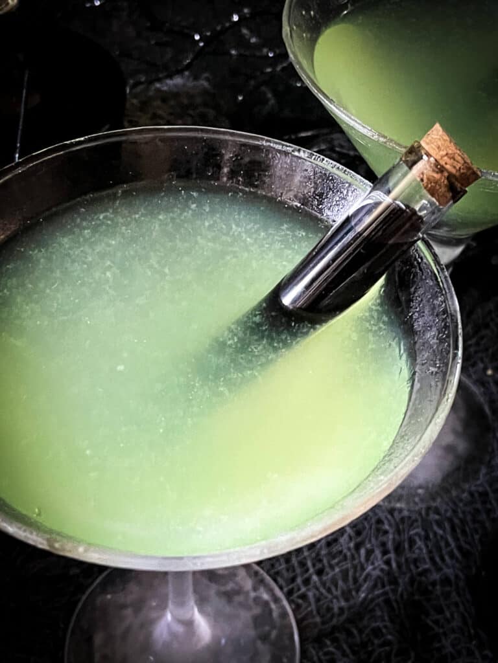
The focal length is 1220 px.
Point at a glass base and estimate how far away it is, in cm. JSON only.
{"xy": [450, 449], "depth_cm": 40.4}
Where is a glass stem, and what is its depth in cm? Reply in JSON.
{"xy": [181, 596], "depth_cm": 35.6}
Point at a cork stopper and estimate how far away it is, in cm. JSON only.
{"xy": [441, 166], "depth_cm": 27.8}
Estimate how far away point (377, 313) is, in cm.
32.2
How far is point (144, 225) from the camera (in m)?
0.34
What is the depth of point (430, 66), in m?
0.39
